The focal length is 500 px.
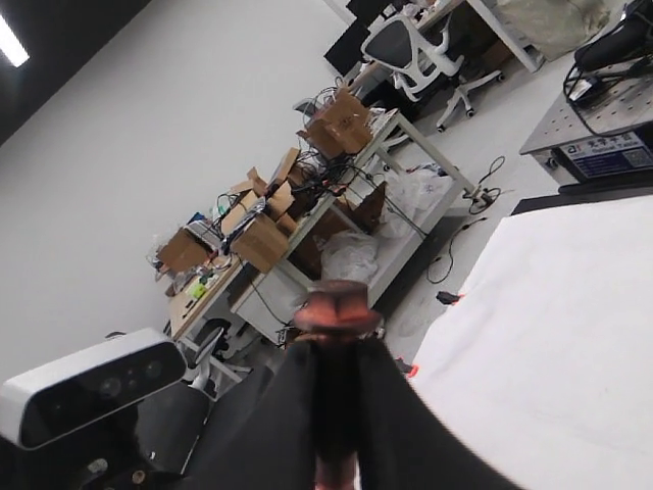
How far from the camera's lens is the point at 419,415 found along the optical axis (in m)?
0.08

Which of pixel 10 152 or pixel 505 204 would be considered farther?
pixel 10 152

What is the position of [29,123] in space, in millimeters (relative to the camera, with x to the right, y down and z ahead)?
(-2139, -709, 3573)

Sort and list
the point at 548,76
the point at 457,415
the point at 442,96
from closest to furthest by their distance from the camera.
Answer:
the point at 457,415 → the point at 548,76 → the point at 442,96

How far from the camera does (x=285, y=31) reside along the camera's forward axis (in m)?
4.14

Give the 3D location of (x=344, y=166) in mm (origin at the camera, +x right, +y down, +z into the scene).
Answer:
(66, -296, 2619)

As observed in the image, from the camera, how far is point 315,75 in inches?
164.29

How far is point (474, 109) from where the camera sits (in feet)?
12.24

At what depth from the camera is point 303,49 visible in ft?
13.67

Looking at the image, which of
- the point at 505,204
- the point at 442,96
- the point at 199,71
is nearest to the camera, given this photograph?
the point at 505,204

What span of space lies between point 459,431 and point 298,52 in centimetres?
397.6

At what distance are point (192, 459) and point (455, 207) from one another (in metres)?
1.83

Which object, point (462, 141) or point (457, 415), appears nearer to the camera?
point (457, 415)

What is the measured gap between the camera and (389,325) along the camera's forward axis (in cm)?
252.1

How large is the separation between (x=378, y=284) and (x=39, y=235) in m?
2.50

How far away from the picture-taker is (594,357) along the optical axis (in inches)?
18.99

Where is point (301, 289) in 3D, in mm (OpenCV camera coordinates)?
(-178, 387, 2939)

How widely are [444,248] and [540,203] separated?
1.87m

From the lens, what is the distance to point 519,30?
10.081 ft

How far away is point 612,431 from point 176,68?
3983 millimetres

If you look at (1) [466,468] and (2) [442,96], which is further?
(2) [442,96]

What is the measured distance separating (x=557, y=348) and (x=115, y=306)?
11.987ft

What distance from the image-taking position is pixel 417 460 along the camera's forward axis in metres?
0.07
